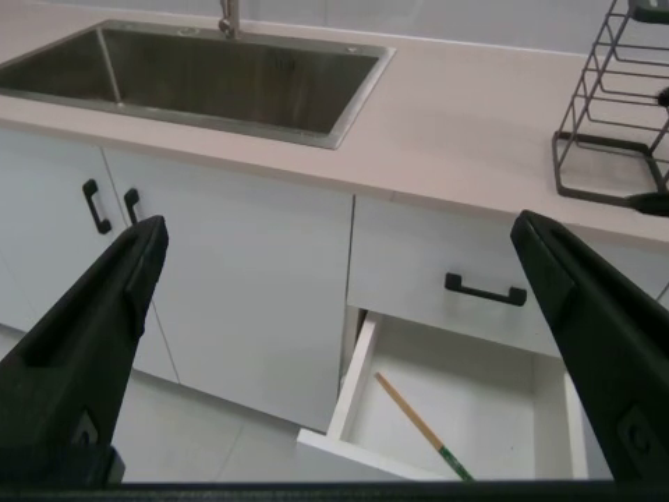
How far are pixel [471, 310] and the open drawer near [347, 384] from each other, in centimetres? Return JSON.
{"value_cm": 20.3}
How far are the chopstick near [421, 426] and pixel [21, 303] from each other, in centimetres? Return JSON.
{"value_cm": 91.2}
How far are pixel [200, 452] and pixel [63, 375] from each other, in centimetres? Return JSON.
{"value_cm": 107.3}
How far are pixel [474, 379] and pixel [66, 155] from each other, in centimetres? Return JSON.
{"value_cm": 76.4}
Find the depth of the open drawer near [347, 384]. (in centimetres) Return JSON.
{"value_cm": 65.7}
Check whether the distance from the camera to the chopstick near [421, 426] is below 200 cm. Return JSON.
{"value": true}
